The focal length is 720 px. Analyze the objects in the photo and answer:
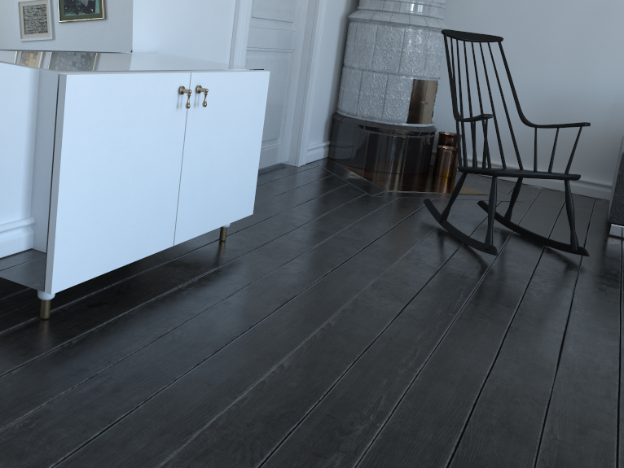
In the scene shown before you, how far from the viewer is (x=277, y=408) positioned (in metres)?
1.83

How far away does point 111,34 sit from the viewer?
2.69 meters

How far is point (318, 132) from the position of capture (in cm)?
505

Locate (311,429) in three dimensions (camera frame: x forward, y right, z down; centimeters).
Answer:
(176, 0, 46)

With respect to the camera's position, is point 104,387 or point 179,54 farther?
point 179,54

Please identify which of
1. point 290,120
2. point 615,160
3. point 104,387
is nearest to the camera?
point 104,387

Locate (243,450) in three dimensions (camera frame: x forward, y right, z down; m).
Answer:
(1.64, -0.15, 0.47)

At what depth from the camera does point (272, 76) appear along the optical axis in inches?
169

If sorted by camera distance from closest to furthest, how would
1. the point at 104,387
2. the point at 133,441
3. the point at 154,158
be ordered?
the point at 133,441 → the point at 104,387 → the point at 154,158

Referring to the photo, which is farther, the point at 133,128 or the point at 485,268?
the point at 485,268

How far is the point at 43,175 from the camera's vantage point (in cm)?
190

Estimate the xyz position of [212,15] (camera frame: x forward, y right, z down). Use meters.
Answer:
(3.40, -0.49, -1.07)

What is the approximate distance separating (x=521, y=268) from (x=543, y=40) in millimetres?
2427

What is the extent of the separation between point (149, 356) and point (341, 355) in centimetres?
56

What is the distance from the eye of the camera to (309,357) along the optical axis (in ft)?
6.95

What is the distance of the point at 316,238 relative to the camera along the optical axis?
3264 millimetres

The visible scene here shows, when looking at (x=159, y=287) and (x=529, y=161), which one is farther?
(x=529, y=161)

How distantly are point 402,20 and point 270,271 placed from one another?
8.58ft

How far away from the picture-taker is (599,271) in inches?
133

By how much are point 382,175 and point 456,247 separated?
60.2 inches

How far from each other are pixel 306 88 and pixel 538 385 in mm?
2919

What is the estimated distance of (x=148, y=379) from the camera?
6.13 feet

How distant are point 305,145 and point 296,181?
0.56 meters
